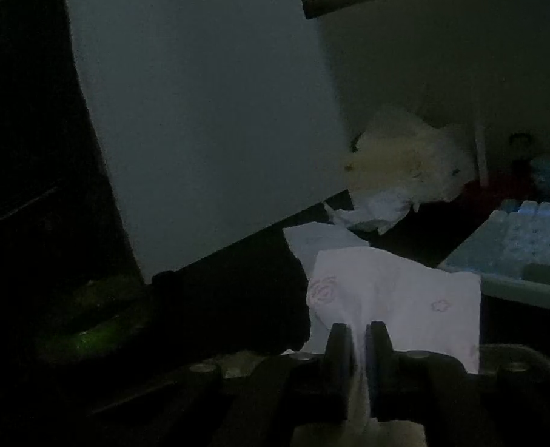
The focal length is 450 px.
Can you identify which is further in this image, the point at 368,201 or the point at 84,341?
the point at 368,201

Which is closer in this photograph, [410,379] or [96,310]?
[410,379]

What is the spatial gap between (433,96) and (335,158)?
256 mm

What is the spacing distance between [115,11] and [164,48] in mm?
173

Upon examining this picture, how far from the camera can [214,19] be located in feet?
3.12

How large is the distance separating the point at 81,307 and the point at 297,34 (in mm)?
602

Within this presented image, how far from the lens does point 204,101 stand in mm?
1106

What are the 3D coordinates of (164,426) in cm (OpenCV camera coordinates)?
(-1.9, 3.3, 6.8)

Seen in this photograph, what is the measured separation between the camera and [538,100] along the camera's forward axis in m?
0.49

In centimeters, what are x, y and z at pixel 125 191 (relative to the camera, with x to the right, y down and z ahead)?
(-39.9, -8.4, 115.7)

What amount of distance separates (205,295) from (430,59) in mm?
447

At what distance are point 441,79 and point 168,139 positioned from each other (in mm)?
760

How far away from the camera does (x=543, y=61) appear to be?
1.513ft

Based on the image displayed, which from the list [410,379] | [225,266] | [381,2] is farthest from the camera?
[381,2]

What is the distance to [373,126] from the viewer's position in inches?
22.05

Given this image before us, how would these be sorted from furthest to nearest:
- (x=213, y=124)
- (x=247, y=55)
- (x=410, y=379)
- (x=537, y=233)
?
(x=213, y=124) → (x=247, y=55) → (x=537, y=233) → (x=410, y=379)

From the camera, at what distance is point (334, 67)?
75.0cm

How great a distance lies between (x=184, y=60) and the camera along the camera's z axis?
110.9 cm

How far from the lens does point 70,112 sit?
107.0cm

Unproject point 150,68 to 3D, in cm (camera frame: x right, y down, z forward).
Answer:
(-34.4, -40.5, 113.2)

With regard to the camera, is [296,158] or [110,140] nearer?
[296,158]

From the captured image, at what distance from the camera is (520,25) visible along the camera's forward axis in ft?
1.53

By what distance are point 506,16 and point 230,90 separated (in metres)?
0.65
